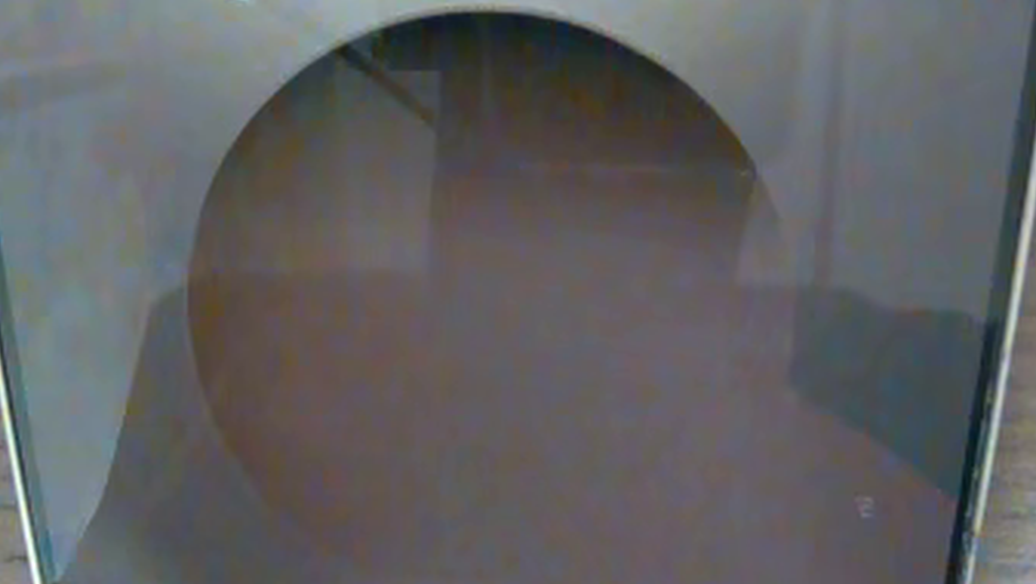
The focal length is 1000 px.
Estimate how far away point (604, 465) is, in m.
0.08
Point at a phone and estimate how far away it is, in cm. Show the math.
Pixel: (502, 133)
Opposite edges: (1, 376), (1003, 376)
Span in pixels = 1003 − 1 = 1002 px
Physical span ≈ 7.9 cm
Distance = focal length × physical span / span in pixels = 1000 × 7.9 / 1002 = 7.9 cm
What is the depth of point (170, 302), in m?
0.08
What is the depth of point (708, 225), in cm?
7.4
